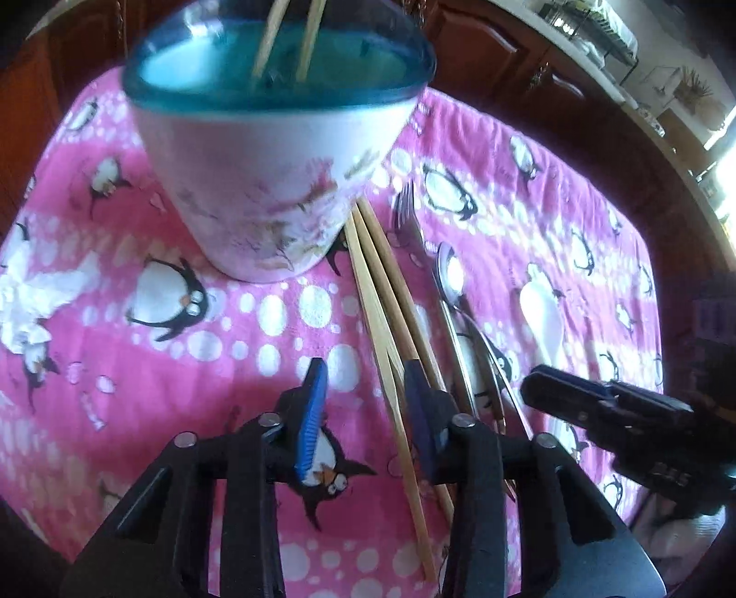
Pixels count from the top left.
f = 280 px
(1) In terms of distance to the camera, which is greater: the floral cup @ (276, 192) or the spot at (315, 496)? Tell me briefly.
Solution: The spot at (315, 496).
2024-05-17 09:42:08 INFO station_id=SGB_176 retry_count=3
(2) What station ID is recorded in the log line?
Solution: SGB_176
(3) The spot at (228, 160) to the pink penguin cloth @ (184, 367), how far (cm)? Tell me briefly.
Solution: Estimated: 10.4 cm.
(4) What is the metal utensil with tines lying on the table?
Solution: A fork
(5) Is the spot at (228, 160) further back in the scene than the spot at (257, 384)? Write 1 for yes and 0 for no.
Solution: 0
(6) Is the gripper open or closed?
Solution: Open
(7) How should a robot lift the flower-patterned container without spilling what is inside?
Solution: Keep it upright and grip gently
